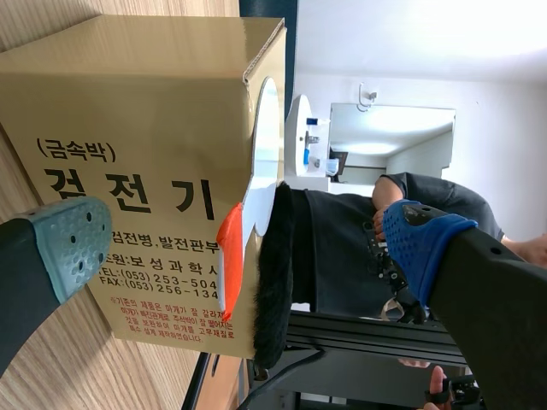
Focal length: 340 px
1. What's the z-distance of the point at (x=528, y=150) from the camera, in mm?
~2370 millimetres
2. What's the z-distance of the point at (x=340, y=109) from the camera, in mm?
~2623 millimetres
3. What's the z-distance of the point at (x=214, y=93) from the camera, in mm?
~107 millimetres
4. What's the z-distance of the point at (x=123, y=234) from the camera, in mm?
~155 millimetres
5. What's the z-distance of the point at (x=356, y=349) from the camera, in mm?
~801 millimetres
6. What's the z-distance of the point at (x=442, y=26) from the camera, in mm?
~1795 millimetres
